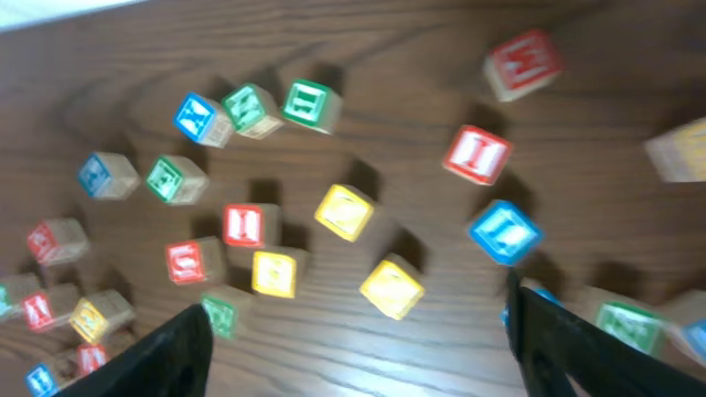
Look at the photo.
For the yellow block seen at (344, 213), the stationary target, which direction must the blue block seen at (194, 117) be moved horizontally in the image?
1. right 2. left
1. right
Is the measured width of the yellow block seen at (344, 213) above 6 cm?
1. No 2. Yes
1. No
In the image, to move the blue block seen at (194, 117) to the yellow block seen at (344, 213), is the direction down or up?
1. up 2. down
2. down
